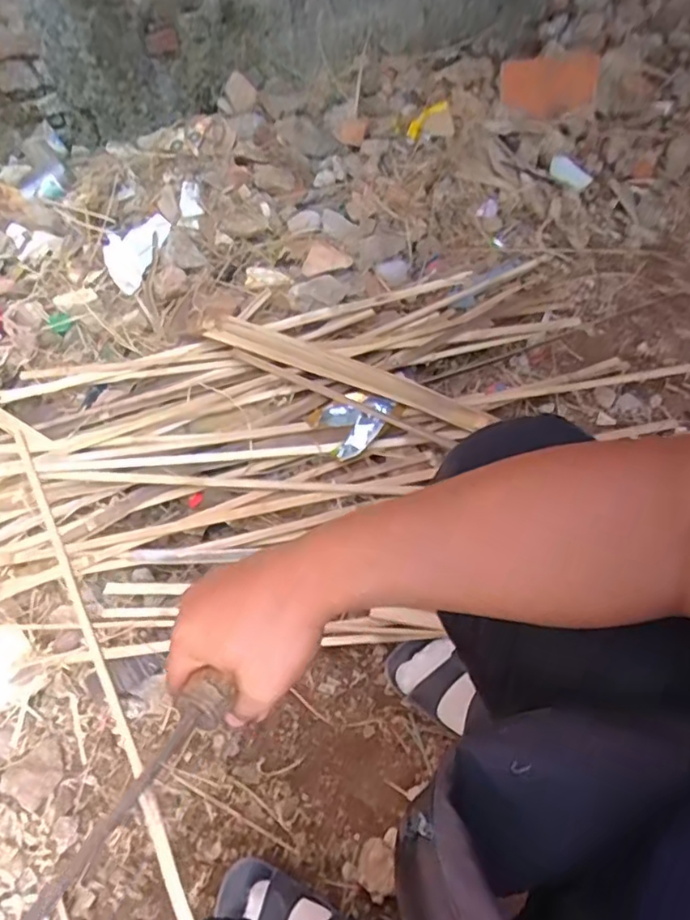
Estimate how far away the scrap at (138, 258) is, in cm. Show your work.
Edge pixels: (160, 214), (118, 289)
True size ~ 16.1 cm
Size in pixels = sqrt((160 - 118)**2 + (289 - 214)**2) = 86 px
Focal length ~ 610 px
Distance = focal length * true size / size in pixels = 610 * 16.1 / 86 = 114.2 cm
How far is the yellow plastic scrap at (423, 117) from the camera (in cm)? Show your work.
Edge pixels: (445, 100), (407, 138)
True size ~ 12.3 cm
Size in pixels = sqrt((445 - 407)**2 + (138 - 100)**2) = 54 px
Distance = focal length * true size / size in pixels = 610 * 12.3 / 54 = 138.9 cm
